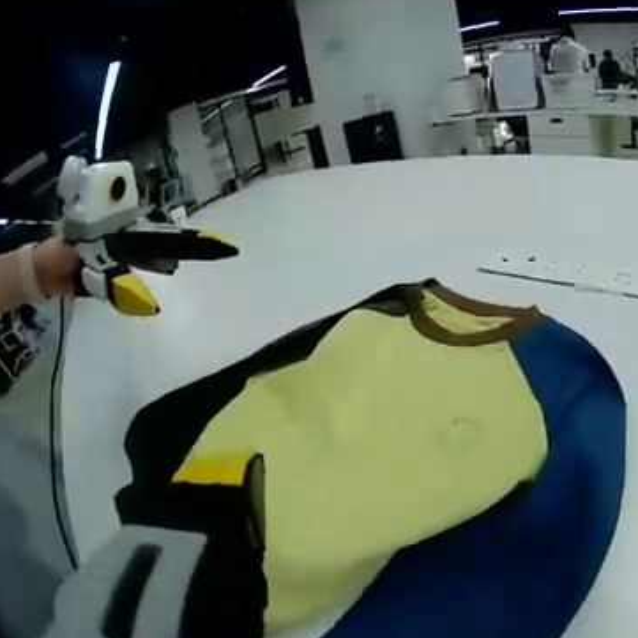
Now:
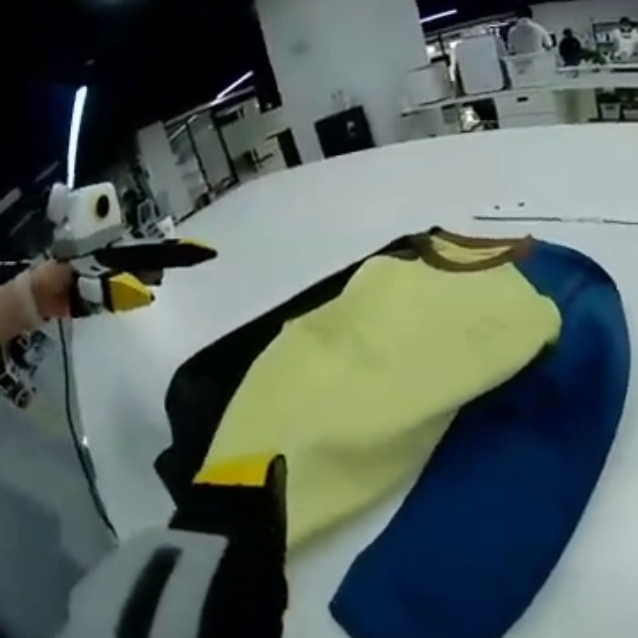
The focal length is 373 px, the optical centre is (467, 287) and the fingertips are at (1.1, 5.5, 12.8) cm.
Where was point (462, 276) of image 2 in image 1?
[450, 350]
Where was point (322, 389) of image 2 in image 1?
[275, 472]
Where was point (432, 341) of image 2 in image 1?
[399, 438]
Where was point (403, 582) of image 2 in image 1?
out of view
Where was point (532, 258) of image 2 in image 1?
[533, 341]
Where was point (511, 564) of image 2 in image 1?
out of view
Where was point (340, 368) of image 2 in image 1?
[297, 449]
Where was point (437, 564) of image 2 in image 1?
out of view
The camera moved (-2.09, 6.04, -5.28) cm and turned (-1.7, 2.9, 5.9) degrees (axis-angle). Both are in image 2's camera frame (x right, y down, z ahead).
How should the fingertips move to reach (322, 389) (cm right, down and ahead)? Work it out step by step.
In image 1: (275, 472)
Lens distortion: too large to triangulate
Depth ≈ 27.2 cm
Right of the camera ≈ -11.5 cm
Down from the camera ≈ 8.1 cm
Offset = (right, down, depth) − fingertips = (-11.5, 8.1, 27.2) − (1.1, 5.5, 12.8) = (-12.6, 2.6, 14.4) cm
If I closed now, would that point be between the fingertips? no
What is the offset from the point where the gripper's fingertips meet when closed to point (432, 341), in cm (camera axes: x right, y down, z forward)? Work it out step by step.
In image 1: (399, 438)
Lens distortion: too large to triangulate
Depth ≈ 30.1 cm
Right of the camera = (x − centre x) × depth / focal length = (432 − 467) × 30.1 / 373 = -2.8 cm
Down from the camera = (y − centre y) × depth / focal length = (341 − 287) × 30.1 / 373 = 4.4 cm
Offset = (right, down, depth) − fingertips = (-2.8, 4.4, 30.1) − (1.1, 5.5, 12.8) = (-3.9, -1.1, 17.3) cm
If I closed now, would that point be between the fingertips? no
